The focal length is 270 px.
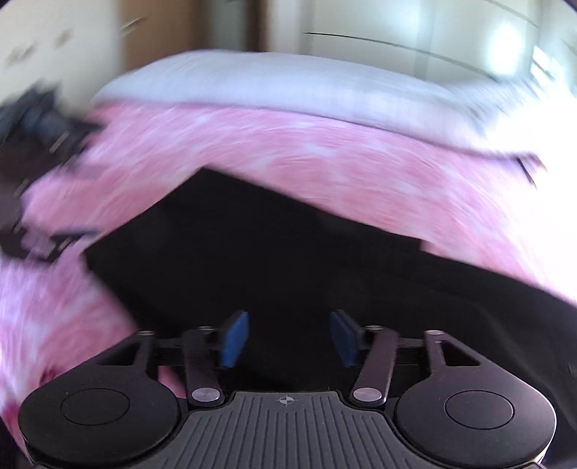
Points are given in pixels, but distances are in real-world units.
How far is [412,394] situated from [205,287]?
0.744ft

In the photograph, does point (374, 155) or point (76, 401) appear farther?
point (374, 155)

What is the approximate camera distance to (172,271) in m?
0.264

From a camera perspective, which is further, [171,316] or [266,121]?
[266,121]

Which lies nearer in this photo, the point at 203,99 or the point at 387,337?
the point at 387,337

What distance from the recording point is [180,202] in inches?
13.83

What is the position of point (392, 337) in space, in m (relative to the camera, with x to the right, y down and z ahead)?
(0.036, 0.036, 0.086)

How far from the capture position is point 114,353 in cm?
6.8

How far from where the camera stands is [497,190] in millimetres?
395

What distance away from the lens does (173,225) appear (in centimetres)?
31.7

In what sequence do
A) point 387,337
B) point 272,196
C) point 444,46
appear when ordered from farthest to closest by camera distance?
1. point 444,46
2. point 272,196
3. point 387,337

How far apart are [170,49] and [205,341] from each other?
8.146 ft

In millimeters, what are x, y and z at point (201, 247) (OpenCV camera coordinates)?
(-96, 13, 290)

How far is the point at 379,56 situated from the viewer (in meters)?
1.541

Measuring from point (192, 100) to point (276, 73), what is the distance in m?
0.270

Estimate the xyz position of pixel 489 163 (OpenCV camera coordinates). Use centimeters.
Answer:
(45.4, -16.8, 48.4)

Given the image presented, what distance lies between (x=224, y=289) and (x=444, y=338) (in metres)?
0.206

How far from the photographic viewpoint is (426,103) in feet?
1.675

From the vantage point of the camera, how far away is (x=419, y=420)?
4.3 cm

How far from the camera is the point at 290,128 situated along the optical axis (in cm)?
53.8

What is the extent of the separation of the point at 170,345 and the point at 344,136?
0.512m

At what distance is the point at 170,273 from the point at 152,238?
0.219ft

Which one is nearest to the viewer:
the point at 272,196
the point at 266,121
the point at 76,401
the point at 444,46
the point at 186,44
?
the point at 76,401
